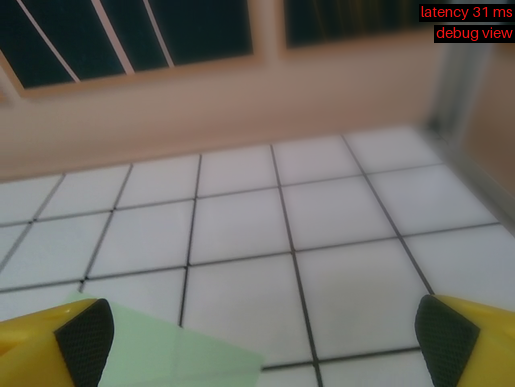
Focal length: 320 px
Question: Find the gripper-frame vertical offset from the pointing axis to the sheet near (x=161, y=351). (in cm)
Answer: Shift 13.9 centimetres down to line up.

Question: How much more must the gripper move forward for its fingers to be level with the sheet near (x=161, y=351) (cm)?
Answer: Something like 9.4 centimetres.

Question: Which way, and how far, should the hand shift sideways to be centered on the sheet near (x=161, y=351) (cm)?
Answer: 7.5 centimetres to the left, more or less.

